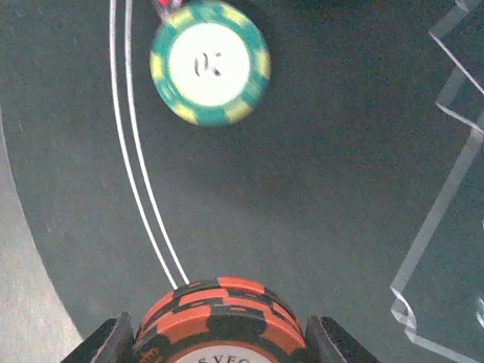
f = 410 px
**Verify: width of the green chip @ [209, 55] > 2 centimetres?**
Yep

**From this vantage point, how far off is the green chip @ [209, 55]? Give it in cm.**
14.0

